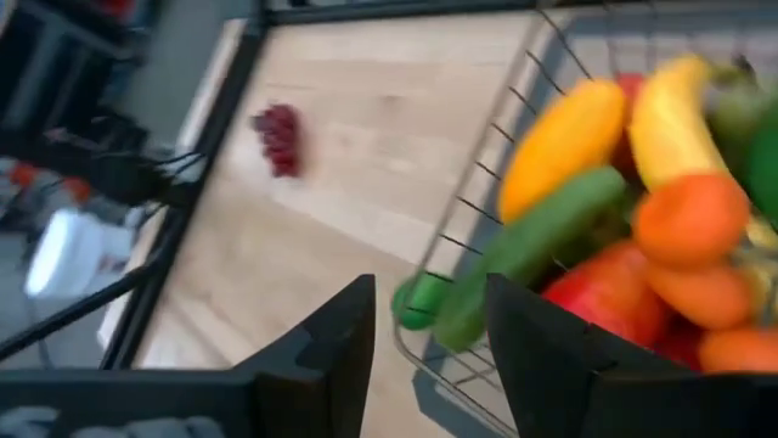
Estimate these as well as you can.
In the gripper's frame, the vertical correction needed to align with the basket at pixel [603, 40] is 86 millimetres up.
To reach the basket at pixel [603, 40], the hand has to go right.
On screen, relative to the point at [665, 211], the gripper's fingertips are lower.
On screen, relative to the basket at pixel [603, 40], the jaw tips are lower.
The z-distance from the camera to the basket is 364 millimetres.
